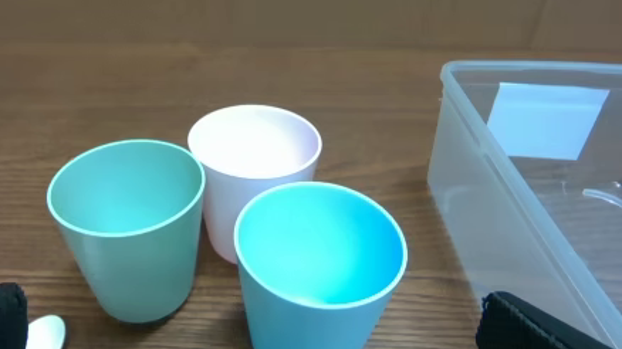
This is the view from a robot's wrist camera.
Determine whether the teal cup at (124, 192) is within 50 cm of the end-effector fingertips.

yes

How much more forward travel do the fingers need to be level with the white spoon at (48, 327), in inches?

~4 in

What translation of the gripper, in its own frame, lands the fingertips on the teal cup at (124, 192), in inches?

left 3 in; down 3 in; forward 7 in

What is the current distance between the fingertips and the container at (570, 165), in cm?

~37 cm

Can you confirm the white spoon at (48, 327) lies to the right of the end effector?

no

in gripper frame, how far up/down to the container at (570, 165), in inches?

down 4 in

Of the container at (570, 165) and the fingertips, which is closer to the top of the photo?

the container at (570, 165)

